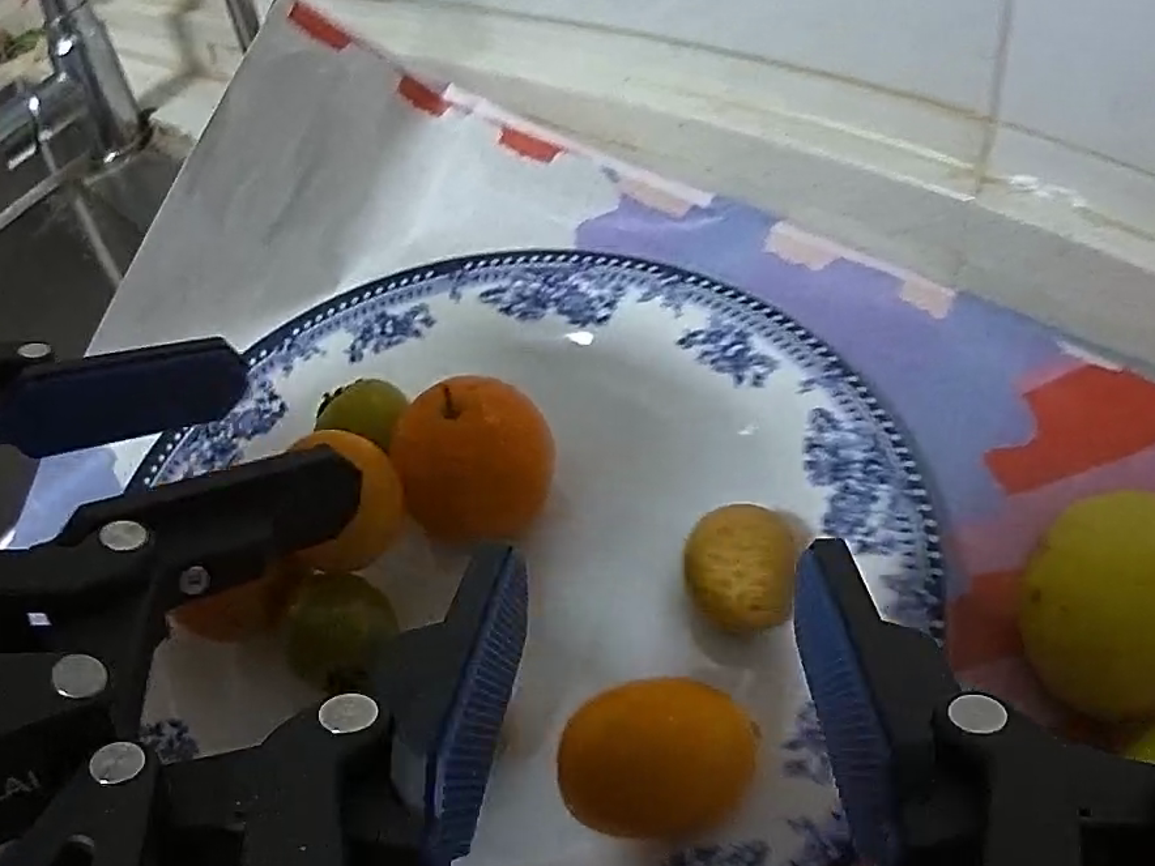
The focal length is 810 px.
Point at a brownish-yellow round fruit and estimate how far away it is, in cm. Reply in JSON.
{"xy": [738, 551], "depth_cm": 16.3}
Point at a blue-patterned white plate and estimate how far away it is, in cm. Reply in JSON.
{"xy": [681, 397], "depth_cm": 21.9}
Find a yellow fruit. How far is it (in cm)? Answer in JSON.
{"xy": [659, 758], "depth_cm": 13.0}
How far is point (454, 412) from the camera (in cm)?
18.0
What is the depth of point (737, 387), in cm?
21.7
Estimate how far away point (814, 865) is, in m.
0.125
